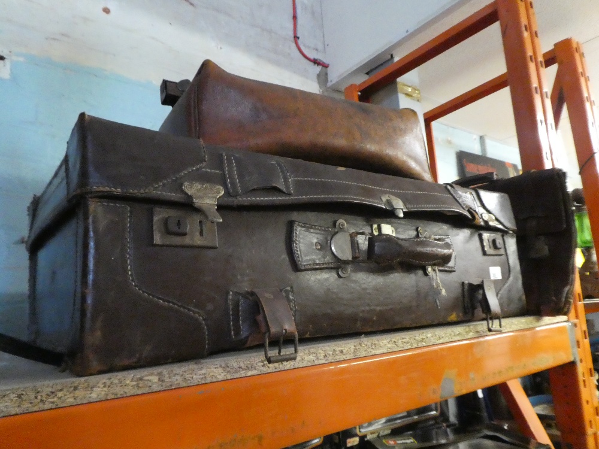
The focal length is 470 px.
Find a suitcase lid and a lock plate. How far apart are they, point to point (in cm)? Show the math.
Suitcase lid: pixel (236, 178), depth ≈ 60.5 cm
Lock plate: pixel (183, 228), depth ≈ 55.5 cm
Offset in the image plane ≈ 8.5 cm
Depth offset = 60.5 − 55.5 = 5.0 cm
Distance = √(offset in the image plane² + depth offset²) = √(8.5² + 5.0²) = 9.9 cm
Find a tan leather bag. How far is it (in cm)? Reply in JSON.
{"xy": [299, 125], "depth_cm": 80.8}
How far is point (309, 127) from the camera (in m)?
0.82
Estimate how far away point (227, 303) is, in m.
0.58
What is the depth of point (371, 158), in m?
0.89
